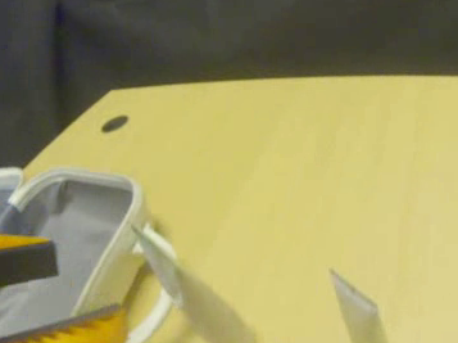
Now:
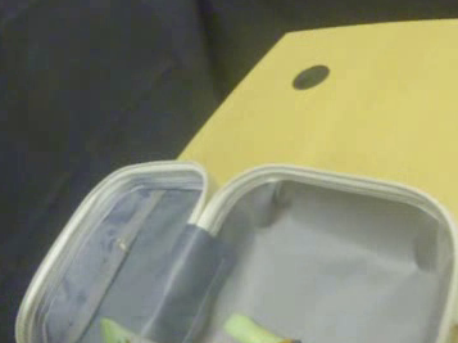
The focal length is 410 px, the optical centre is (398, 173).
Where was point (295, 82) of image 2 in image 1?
[103, 127]
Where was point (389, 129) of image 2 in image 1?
[144, 155]
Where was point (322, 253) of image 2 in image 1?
[83, 232]
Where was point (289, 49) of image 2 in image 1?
[107, 103]
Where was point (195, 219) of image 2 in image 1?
[13, 200]
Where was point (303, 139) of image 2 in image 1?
[94, 164]
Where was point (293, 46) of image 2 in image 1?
[111, 101]
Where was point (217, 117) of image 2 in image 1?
[49, 149]
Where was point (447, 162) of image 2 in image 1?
[168, 175]
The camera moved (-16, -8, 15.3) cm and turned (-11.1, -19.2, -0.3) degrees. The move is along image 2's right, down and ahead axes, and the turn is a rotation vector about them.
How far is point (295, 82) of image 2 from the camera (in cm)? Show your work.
Same point in image 1: (103, 127)
Lens distortion: too large to triangulate
Depth ~ 52.4 cm
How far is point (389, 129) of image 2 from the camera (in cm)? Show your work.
Same point in image 1: (144, 155)
Lens distortion: too large to triangulate
Depth ~ 40.1 cm
